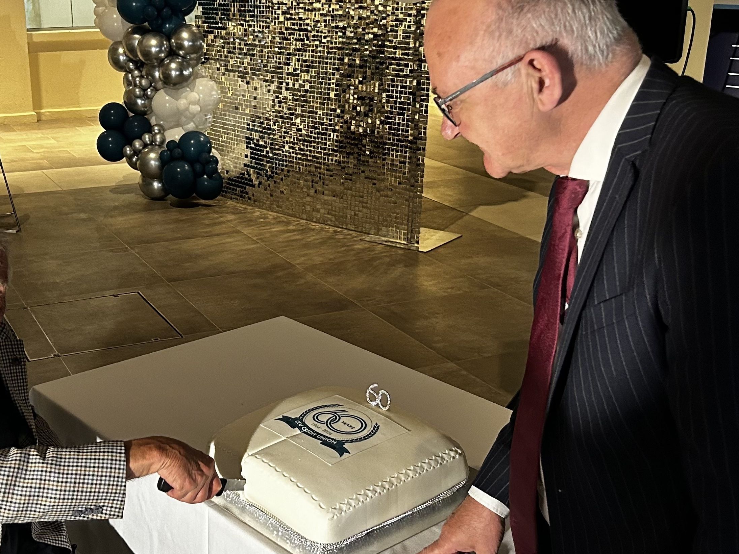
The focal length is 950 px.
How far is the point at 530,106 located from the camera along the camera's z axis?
113 cm

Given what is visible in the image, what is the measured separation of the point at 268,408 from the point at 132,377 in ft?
2.17

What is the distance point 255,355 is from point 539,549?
118cm

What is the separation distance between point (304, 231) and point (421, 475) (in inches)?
207

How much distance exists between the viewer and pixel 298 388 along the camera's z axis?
2.25m

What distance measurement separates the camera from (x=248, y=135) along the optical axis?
7.11 meters

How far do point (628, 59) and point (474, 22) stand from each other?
0.61ft

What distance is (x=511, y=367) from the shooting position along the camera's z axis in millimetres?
4402

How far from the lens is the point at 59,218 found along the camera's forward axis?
22.4ft

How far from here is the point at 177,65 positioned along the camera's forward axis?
22.4 feet

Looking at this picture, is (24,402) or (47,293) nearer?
(24,402)

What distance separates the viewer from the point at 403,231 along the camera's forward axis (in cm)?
645

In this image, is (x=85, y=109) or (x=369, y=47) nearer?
(x=369, y=47)

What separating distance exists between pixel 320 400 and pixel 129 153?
603 centimetres

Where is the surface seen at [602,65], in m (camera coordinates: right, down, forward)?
(0.26, -0.24, 1.11)

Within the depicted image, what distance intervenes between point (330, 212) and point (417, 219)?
2.53ft

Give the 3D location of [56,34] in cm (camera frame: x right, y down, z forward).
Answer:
(-365, -284, 1095)

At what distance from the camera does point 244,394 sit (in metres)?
2.21

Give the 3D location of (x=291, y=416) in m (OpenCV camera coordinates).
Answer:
(-0.14, 0.25, 1.69)

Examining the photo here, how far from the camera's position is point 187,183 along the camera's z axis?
23.1 ft

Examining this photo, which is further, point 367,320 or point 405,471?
point 367,320

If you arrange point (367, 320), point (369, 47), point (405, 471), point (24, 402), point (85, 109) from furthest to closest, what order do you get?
point (85, 109) → point (369, 47) → point (367, 320) → point (24, 402) → point (405, 471)

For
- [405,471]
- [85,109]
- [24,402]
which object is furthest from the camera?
[85,109]
